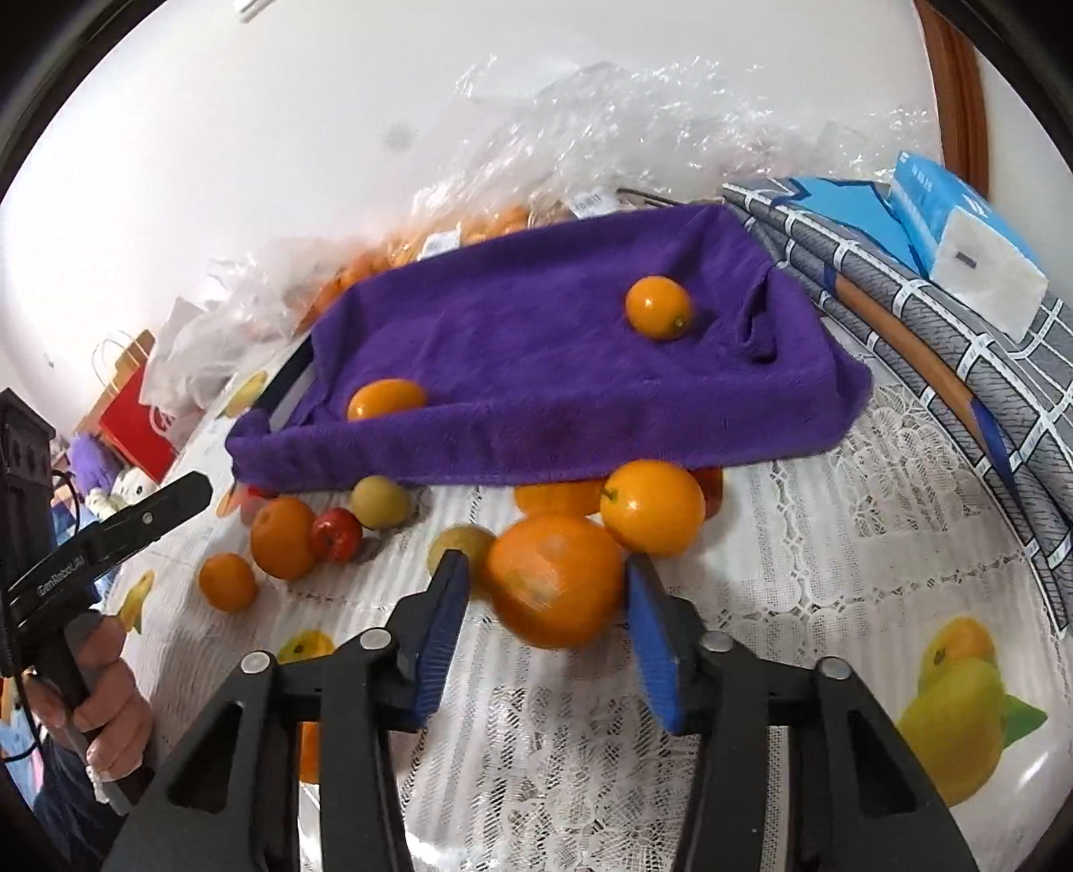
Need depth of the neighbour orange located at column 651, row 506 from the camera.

11.5 centimeters

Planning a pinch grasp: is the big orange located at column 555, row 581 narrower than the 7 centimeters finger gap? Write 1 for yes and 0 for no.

1

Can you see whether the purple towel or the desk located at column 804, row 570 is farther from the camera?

The purple towel

